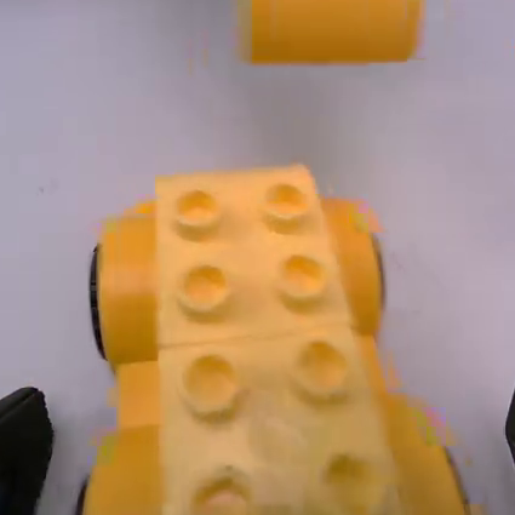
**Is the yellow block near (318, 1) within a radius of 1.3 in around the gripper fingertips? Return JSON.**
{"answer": false}

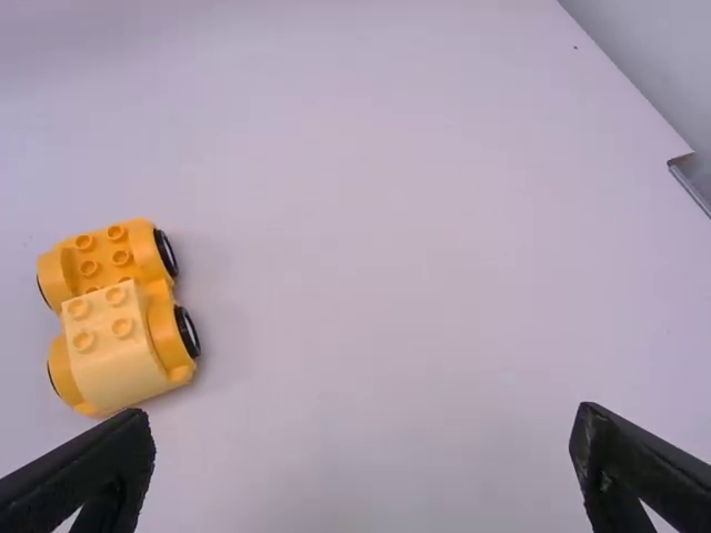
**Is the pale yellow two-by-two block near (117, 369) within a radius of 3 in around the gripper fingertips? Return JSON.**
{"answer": false}

